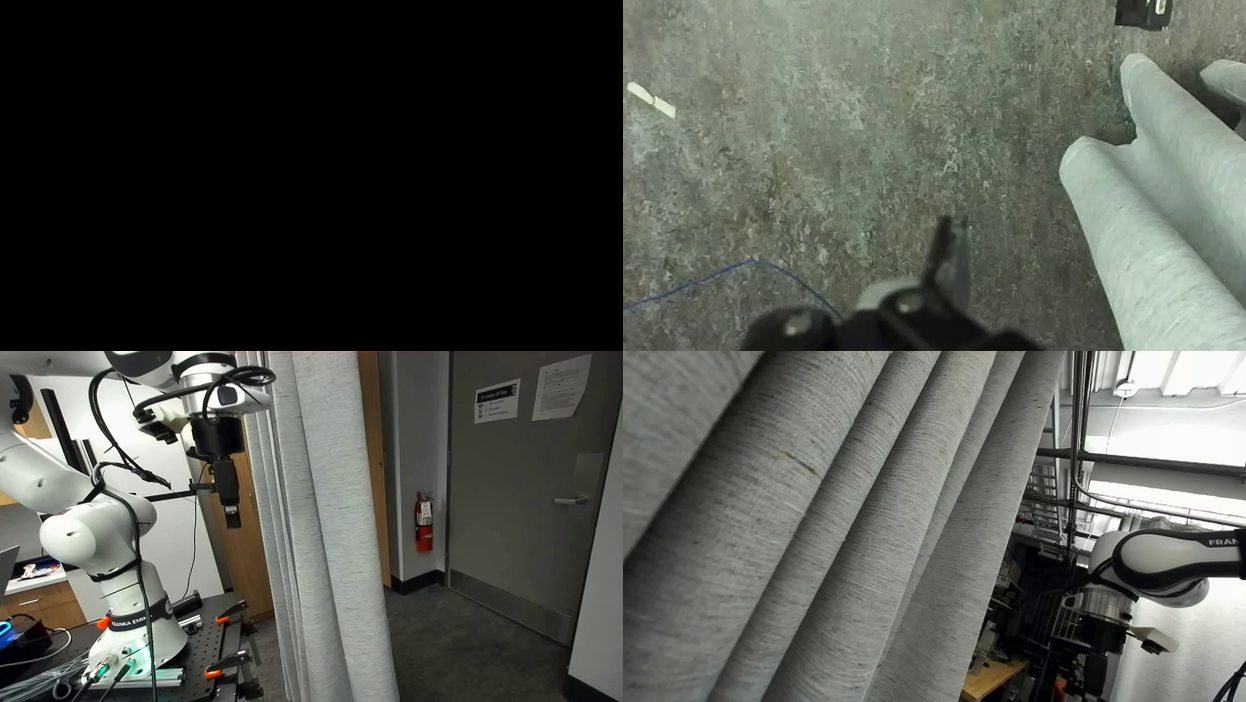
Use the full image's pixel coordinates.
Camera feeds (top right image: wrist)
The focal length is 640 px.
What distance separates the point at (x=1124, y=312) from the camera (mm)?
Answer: Approximately 707 millimetres
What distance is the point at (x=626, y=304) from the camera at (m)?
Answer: Approximately 2.094 metres
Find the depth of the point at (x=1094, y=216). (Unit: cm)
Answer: Approximately 94.8 centimetres
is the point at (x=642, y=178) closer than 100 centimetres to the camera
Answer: Nope
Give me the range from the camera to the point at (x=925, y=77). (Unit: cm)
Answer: Approximately 174.6 centimetres
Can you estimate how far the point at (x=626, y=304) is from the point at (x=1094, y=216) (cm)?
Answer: Approximately 167.1 centimetres
